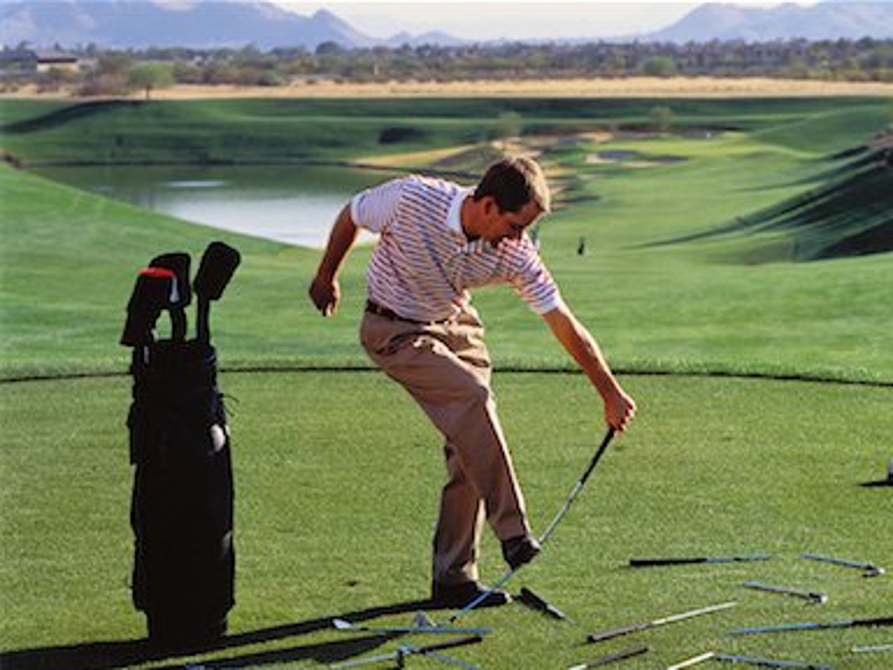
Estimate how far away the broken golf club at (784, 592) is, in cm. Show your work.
Edges: (741, 584), (828, 600)
Real size ~ 33.6 cm
Size in pixels = sqrt((828 - 741)**2 + (600 - 584)**2) = 88 px
Focal length ~ 1690 px
Distance = focal length * real size / size in pixels = 1690 * 33.6 / 88 = 645.3 cm
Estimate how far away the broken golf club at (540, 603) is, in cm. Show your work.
Edges: (519, 590), (564, 620)
Real size ~ 20.2 cm
Size in pixels = sqrt((564 - 519)**2 + (620 - 590)**2) = 54 px
Distance = focal length * real size / size in pixels = 1690 * 20.2 / 54 = 632.2 cm
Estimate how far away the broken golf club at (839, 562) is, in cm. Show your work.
Edges: (803, 553), (881, 575)
Real size ~ 32.9 cm
Size in pixels = sqrt((881 - 803)**2 + (575 - 553)**2) = 81 px
Distance = focal length * real size / size in pixels = 1690 * 32.9 / 81 = 686.4 cm
